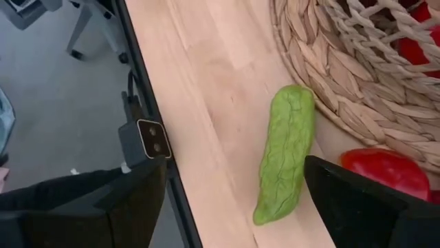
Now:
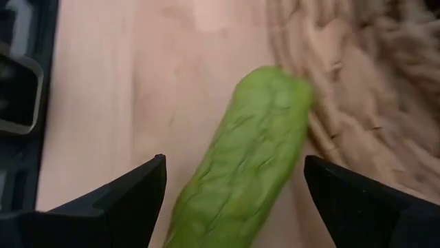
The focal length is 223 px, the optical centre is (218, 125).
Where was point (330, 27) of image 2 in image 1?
[317, 42]
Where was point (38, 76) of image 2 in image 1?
[161, 127]
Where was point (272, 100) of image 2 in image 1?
[291, 107]
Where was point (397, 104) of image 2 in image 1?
[371, 80]
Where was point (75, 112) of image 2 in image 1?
[184, 140]
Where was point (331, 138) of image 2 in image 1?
[334, 112]
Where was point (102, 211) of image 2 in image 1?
on the gripper
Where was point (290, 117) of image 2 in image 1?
[303, 113]
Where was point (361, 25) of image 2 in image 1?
[337, 33]
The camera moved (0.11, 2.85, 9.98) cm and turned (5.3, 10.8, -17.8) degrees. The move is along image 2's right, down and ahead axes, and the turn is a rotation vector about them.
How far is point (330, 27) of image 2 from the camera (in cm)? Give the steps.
Match in image 1: (317, 42)
Lens distortion: small
Corrected for the turn = (317, 42) rotated by (-5.3, -10.8, 17.8) degrees = (284, 94)
Parallax in y = 94 - 27 = 67 px
Pixels from centre = 94 - 125 = -31 px
Depth = (focal length · move down - pixels from centre · move ahead) / parallax = (223 · 2.85 - (-31) · 9.98) / 67 = (635.55 - (-309.38)) / 67 = 944.93 / 67 = 14.1 cm
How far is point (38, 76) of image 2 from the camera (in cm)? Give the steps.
Match in image 1: (161, 127)
Lens distortion: small
Corrected for the turn = (161, 127) rotated by (-5.3, -10.8, 17.8) degrees = (113, 123)
Parallax in x = 113 - 38 = 75 px
Pixels from centre = 113 - 218 = -105 px
Depth = (focal length · move right - pixels from centre · move ahead) / parallax = (223 · 0.11 - (-105) · 9.98) / 75 = (24.53 - (-1047.9)) / 75 = 1072.43 / 75 = 14.3 cm
